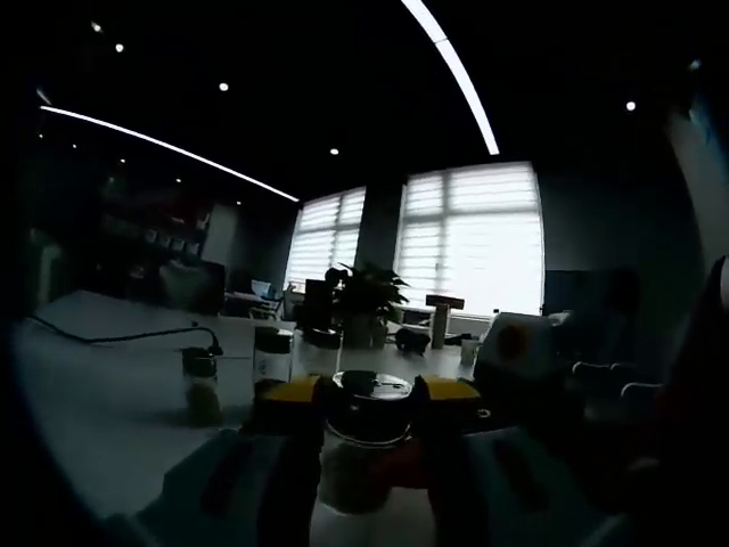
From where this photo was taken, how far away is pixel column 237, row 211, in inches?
180.6 inches

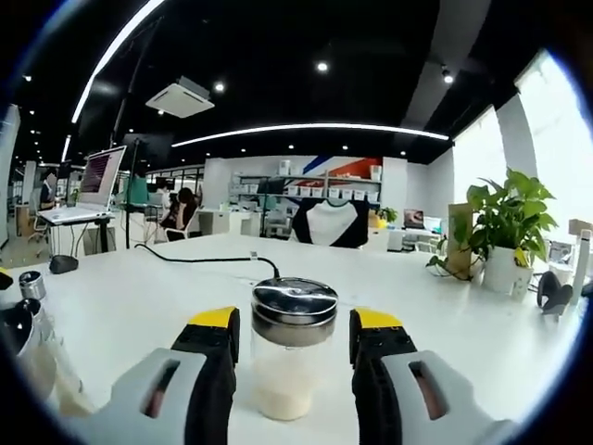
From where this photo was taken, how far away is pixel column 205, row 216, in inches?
138.3 inches

